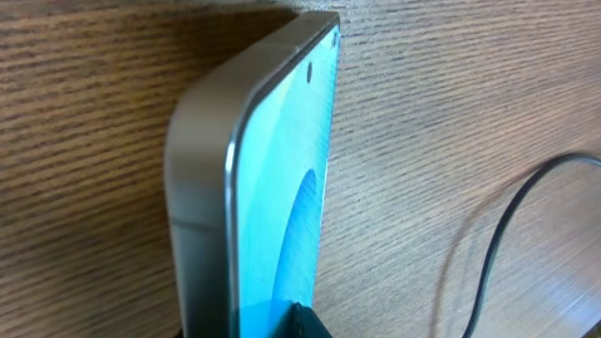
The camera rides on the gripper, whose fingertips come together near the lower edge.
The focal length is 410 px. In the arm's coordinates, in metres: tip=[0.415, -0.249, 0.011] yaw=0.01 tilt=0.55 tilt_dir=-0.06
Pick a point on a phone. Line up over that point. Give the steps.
Phone: at (247, 147)
Going straight down, the gripper lands at: (256, 325)
Offset right in the picture ≈ -0.013 m
Offset up in the picture ≈ 0.054 m
Picture right, in the arm's axes = (cos(yaw), sin(yaw)) = (cos(0.01), sin(0.01)) = (1.000, 0.010)
Picture up, in the arm's axes = (-sin(yaw), cos(yaw)) = (-0.010, 1.000)
Move = offset right × picture right + offset up × picture up = -0.013 × (1.000, 0.010) + 0.054 × (-0.010, 1.000) = (-0.014, 0.054) m
Goal = tip + move = (0.415, -0.249) + (-0.014, 0.054) = (0.401, -0.195) m
Distance to move = √((-0.014)² + 0.054²) = 0.056 m
Lined up to begin with (within 0.02 m)? 0.056 ≥ 0.02, so no
